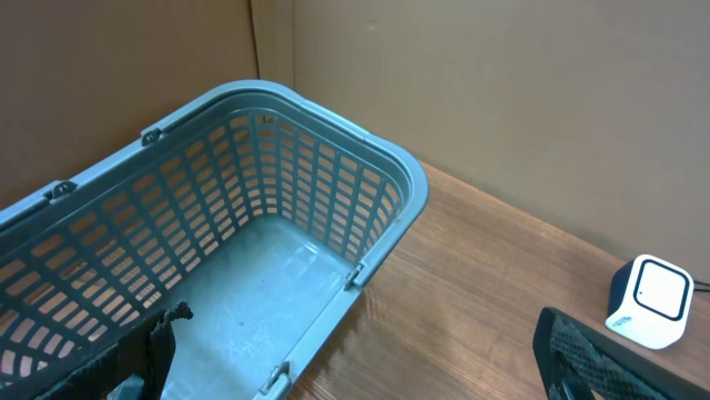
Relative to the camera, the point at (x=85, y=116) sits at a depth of 20.2 inches.
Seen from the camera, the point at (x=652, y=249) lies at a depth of 26.4 inches.
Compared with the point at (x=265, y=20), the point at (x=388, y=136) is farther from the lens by 5.3 inches.
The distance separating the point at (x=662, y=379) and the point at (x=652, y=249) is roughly 31.4 inches.
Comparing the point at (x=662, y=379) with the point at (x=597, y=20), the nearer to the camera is the point at (x=662, y=379).
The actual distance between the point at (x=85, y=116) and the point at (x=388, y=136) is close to 22.7 inches.
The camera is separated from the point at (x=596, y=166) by 24.8 inches.
